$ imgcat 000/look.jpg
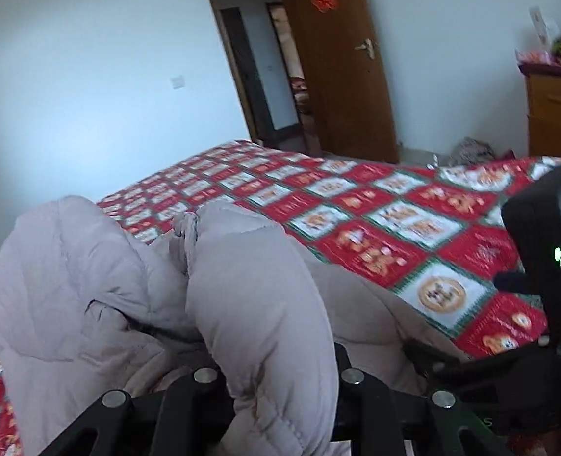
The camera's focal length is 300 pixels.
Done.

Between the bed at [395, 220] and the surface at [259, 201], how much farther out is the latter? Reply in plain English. My estimate is 0.20 meters.
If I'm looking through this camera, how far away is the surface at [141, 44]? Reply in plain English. The surface at [141, 44] sits about 1.76 meters away.
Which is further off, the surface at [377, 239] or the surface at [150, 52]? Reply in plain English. It would be the surface at [150, 52].
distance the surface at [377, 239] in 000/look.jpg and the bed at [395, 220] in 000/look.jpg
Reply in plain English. I'd say 0.06 meters.
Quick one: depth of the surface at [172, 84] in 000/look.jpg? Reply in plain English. Roughly 1.99 meters from the viewpoint.
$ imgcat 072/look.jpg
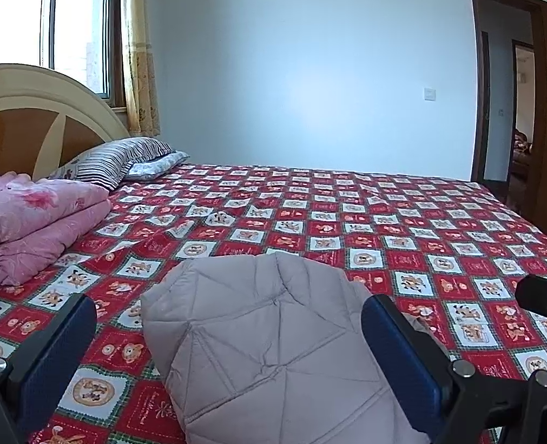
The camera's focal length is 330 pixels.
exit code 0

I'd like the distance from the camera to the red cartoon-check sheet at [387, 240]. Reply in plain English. Close to 0.81 meters.
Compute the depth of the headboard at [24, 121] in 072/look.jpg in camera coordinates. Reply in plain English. I'd say 1.01 meters.
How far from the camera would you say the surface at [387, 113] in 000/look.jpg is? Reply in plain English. The camera is 2.09 meters from the surface at [387, 113] in 000/look.jpg.
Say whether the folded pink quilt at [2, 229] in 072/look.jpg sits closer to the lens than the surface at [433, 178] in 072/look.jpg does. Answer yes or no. yes
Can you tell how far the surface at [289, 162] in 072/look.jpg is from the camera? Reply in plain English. Approximately 2.50 meters.
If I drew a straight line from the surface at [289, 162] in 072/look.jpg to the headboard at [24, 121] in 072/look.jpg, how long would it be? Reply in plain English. My estimate is 1.85 meters.
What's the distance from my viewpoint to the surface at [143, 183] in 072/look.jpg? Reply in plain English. The depth is 1.31 meters.
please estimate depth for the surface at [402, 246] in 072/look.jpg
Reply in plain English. Approximately 0.78 meters.
